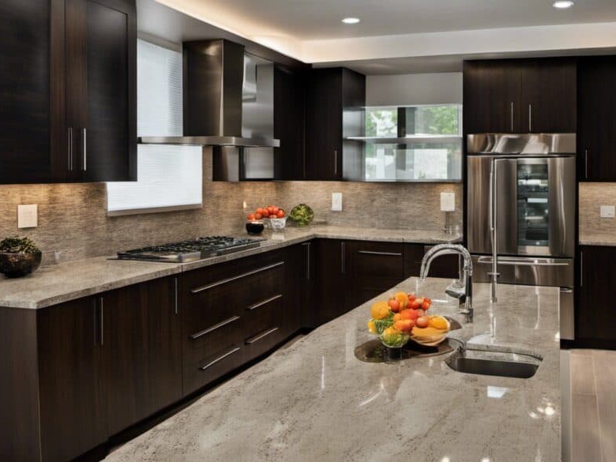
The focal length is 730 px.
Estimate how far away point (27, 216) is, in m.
3.889
